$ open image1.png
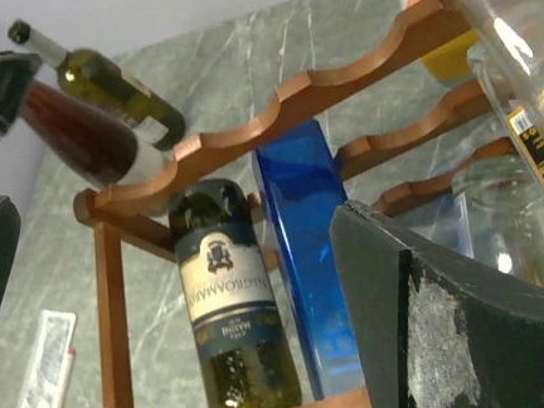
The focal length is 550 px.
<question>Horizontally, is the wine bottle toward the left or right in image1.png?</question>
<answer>Left</answer>
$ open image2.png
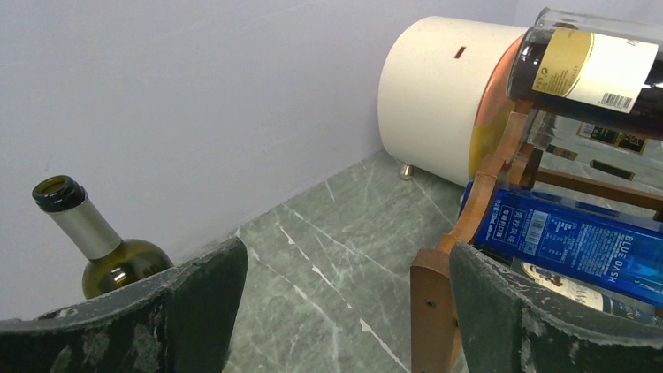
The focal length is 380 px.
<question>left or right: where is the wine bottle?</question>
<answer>Right</answer>
